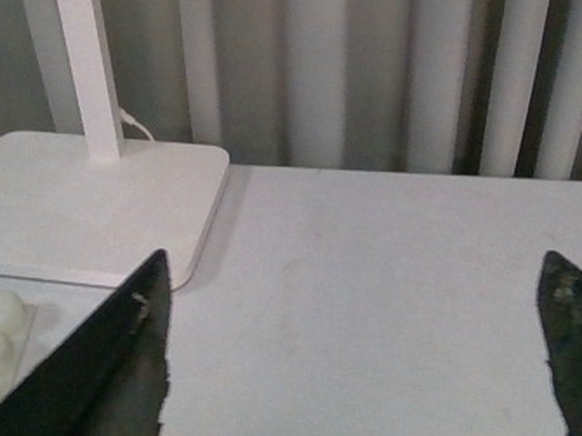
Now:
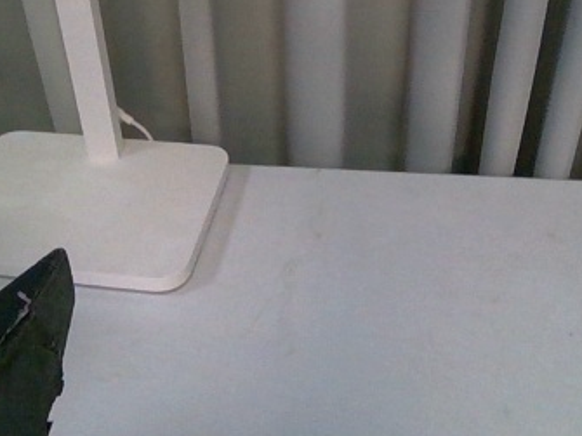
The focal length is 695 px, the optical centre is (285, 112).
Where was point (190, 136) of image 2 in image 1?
[191, 136]
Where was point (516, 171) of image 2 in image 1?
[517, 172]
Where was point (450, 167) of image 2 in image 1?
[451, 168]
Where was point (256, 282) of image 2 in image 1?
[256, 282]
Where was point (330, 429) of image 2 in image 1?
[331, 429]
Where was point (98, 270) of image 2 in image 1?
[101, 270]
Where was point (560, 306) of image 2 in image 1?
hidden
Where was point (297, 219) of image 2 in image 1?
[298, 220]
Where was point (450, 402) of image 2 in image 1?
[450, 401]
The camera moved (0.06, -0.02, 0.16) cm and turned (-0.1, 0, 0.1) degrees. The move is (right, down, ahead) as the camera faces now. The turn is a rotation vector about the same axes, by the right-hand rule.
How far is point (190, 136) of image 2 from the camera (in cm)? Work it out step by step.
Match in image 1: (191, 136)
Lens distortion: small
Without the rotation = (191, 136) rotated by (0.1, 0, -0.1) degrees = (191, 135)
Disparity in x = 191 - 190 = 1 px, too small to triangulate
Depth by eye ≈ 68.5 cm
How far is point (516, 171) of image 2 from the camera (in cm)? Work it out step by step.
Match in image 1: (517, 172)
Lens distortion: small
Without the rotation = (517, 172) rotated by (0.1, 0, -0.1) degrees = (517, 170)
Disparity in x = 517 - 516 = 1 px, too small to triangulate
Depth by eye ≈ 64.7 cm
